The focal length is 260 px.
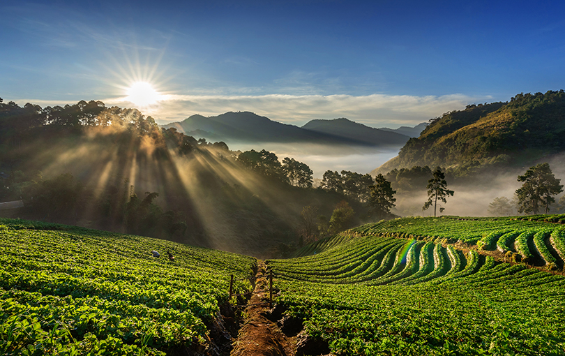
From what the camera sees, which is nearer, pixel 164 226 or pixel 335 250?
pixel 335 250

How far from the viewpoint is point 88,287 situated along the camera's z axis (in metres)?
12.2

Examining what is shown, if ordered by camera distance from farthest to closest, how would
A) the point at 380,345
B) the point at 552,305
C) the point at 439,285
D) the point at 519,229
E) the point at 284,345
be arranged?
the point at 519,229
the point at 439,285
the point at 552,305
the point at 284,345
the point at 380,345

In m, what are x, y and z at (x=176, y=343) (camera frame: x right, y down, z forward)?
(-3.67, 5.71, 8.96)

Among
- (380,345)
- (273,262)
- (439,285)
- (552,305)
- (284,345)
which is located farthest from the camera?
(273,262)

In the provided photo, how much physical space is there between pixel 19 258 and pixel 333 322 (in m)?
19.6

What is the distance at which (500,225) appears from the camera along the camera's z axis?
4562 centimetres

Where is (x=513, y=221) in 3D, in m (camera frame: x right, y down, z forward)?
(42.82, 8.10, 48.31)

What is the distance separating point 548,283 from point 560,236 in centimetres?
1100

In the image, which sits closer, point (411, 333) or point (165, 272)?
point (411, 333)

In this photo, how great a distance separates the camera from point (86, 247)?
27.5 m

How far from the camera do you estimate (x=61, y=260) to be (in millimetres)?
18906

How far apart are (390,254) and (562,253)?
20071 mm

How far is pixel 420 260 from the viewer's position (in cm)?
3847

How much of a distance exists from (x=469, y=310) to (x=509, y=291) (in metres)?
10.2

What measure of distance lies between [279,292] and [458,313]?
12928 millimetres

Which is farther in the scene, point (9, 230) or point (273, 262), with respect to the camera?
point (273, 262)

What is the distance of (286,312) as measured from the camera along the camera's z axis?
1661cm

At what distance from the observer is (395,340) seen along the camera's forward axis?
1096 cm

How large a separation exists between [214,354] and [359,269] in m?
33.0

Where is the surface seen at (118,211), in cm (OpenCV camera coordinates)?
(-4477, 926, 7119)

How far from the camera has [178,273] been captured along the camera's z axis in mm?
22344

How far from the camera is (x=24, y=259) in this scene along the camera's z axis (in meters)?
17.1
